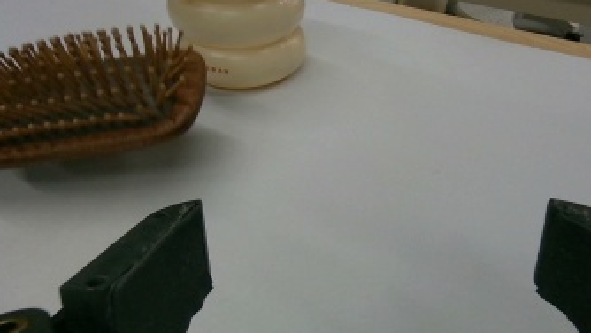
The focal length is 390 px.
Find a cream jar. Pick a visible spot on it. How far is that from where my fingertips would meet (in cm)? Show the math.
Where the fingertips would meet: pixel (369, 215), depth ≈ 11.2 cm
Cream jar: pixel (239, 34), depth ≈ 26.7 cm
Forward = object depth - fingertip depth = 26.7 - 11.2 = 15.5 cm
Right of the fingertips ≈ -7.8 cm
Down from the fingertips ≈ -11.7 cm
Straight-line distance = sqrt(forward^2 + right^2 + down^2) = sqrt(15.5^2 + (-7.8)^2 + (-11.7)^2) = 20.9 cm
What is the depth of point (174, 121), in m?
0.209
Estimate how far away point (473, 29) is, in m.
0.448
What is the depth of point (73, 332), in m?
0.062
